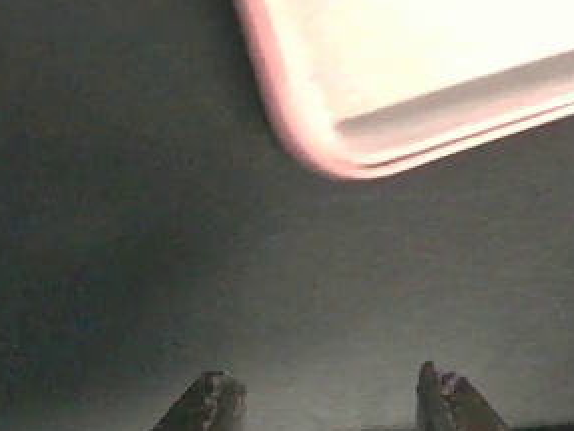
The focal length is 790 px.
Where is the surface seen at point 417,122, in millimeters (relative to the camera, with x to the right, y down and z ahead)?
(24, -17, 140)

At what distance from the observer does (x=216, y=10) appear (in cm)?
13.9

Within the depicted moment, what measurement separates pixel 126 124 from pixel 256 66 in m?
0.03

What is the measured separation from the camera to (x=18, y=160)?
135 millimetres

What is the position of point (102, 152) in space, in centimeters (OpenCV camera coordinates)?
(-3.2, -1.1, 13.7)

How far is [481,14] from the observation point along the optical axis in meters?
0.15

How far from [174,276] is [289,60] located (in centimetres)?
4.3

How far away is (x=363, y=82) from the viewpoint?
142 mm

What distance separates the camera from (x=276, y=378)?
14.4cm

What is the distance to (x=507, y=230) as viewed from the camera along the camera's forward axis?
151 millimetres

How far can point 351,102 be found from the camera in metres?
0.14

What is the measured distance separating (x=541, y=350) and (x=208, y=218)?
69 mm

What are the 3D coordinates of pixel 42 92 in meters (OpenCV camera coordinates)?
(-0.042, -0.021, 0.135)

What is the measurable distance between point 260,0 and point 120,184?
0.131 ft

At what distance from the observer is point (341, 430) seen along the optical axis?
14.6 centimetres

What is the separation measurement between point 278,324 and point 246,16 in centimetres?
5.5

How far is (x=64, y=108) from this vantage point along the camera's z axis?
13.6cm

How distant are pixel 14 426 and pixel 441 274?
79mm
